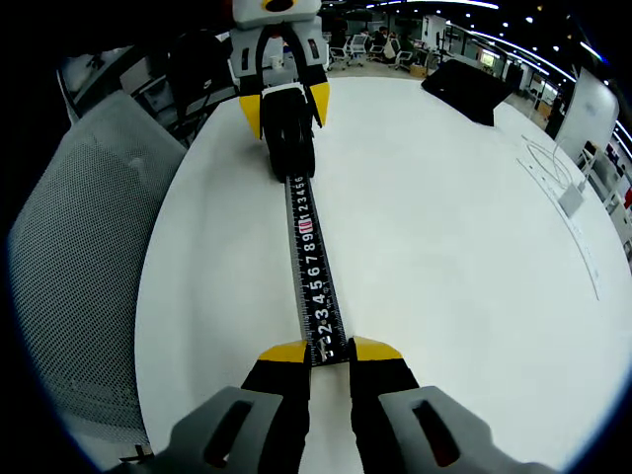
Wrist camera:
Would you say the point at column 205, row 283 or the point at column 194, row 379 is farther from the camera?
The point at column 205, row 283
Would you say the point at column 330, row 171 or the point at column 178, row 326 is farther from the camera?
The point at column 330, row 171
Would you say the point at column 481, row 271 or the point at column 491, row 166 is farther from the camera?
The point at column 491, row 166
